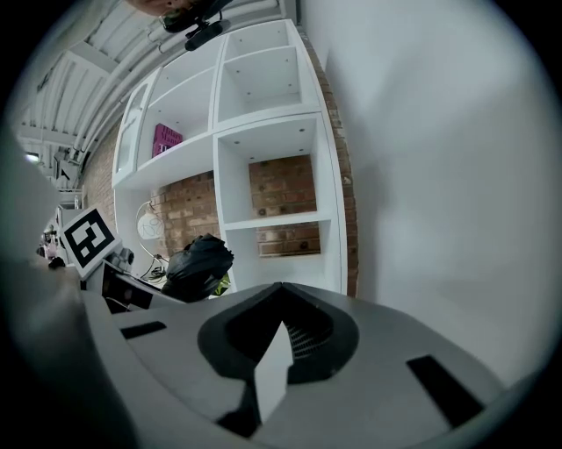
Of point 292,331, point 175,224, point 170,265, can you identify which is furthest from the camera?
point 175,224

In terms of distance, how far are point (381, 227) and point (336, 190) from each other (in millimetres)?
249

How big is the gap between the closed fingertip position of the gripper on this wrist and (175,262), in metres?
0.171

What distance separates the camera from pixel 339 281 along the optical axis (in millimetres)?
291

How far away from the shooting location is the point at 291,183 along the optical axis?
0.608 meters

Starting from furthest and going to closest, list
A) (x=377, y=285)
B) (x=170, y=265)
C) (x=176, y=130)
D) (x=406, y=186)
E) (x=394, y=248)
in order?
(x=176, y=130)
(x=377, y=285)
(x=394, y=248)
(x=406, y=186)
(x=170, y=265)

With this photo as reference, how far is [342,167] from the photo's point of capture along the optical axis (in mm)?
580

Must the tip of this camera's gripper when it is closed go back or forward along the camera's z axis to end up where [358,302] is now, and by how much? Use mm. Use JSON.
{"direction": "back", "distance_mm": 40}

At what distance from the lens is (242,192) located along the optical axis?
0.446 meters

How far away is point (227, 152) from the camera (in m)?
0.349

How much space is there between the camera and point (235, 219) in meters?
0.376

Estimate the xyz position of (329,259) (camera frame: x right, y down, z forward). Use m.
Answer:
(0.126, 0.115, 0.349)

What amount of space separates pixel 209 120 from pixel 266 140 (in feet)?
0.594

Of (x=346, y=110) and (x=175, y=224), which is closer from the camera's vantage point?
(x=346, y=110)

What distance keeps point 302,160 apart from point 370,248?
1.606ft

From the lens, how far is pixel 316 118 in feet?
0.892

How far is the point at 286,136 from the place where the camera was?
35.0 cm

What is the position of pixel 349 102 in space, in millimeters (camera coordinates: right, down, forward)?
(277, -499, 426)

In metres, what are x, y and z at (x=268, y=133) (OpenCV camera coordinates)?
(-0.045, -0.231, 0.325)

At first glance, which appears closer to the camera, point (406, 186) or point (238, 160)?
point (406, 186)

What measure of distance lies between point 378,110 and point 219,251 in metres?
0.544

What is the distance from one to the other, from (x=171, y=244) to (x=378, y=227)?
112.1cm

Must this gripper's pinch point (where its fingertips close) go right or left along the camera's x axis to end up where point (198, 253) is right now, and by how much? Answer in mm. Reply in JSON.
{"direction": "left", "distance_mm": 125}

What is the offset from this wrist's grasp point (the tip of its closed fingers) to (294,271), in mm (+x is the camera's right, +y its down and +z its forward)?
(49, 171, 421)

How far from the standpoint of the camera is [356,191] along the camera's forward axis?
1.809 ft

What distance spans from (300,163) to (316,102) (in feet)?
1.099
